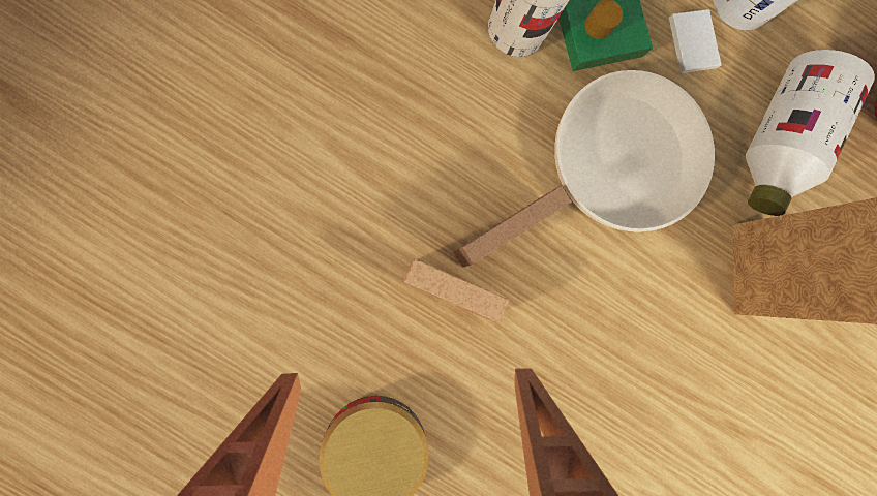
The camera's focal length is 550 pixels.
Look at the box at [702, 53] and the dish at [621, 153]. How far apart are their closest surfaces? 3cm
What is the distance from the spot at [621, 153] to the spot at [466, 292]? 20cm
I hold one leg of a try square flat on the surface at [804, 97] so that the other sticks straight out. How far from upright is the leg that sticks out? 47 deg
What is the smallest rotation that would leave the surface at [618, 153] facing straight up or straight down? 0 deg
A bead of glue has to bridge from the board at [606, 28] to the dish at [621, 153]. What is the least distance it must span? 2cm
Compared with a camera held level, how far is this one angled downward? 83 deg
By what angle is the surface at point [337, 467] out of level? 0 deg
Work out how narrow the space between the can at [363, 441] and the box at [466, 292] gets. 9cm
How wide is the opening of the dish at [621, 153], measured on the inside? 13cm
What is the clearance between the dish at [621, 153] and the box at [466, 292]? 10cm
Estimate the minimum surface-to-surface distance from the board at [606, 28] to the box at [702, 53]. 3cm
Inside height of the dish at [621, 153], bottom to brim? 3cm
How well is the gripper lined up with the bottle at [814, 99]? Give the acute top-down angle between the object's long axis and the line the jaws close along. 60 deg
